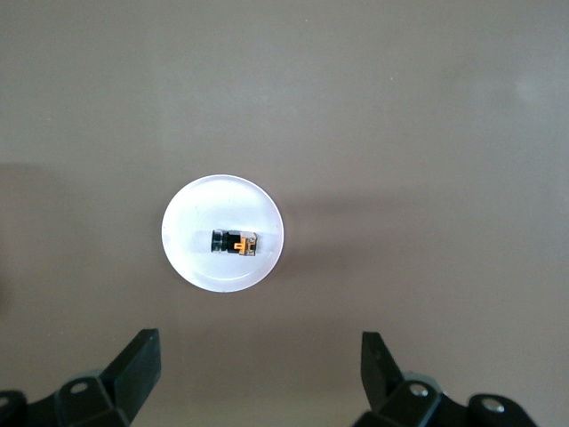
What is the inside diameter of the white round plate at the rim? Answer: 17.4 centimeters
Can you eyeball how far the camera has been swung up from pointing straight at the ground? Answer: 11 degrees
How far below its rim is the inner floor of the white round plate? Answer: 1.5 centimeters
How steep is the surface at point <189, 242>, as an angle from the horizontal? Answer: 3 degrees
